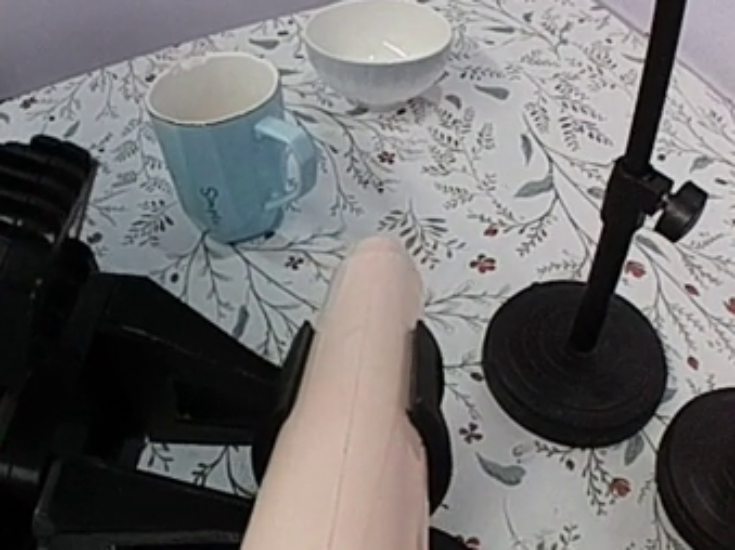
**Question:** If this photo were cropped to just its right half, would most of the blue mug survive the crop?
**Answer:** no

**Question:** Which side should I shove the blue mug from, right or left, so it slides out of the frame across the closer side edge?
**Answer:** right

